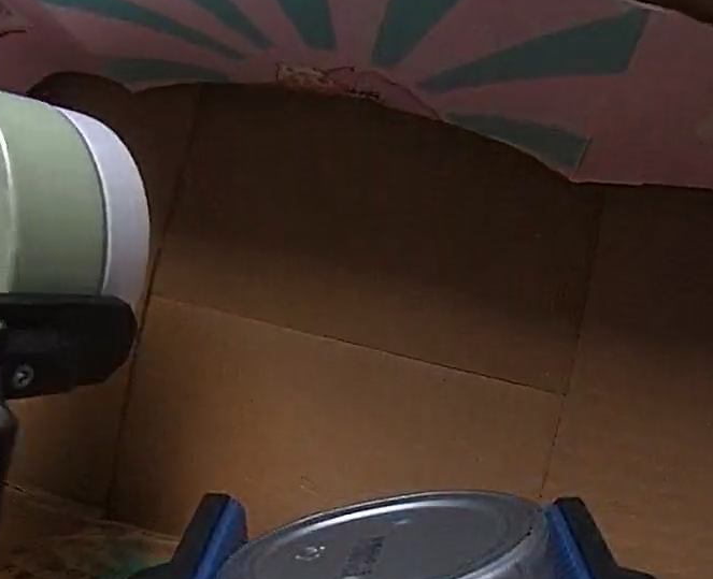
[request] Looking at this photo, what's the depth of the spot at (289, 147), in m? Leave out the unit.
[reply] 0.208
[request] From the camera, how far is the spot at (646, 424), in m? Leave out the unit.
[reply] 0.181
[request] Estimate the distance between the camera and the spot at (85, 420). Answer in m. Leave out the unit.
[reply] 0.213
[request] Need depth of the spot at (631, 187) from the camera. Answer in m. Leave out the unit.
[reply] 0.187
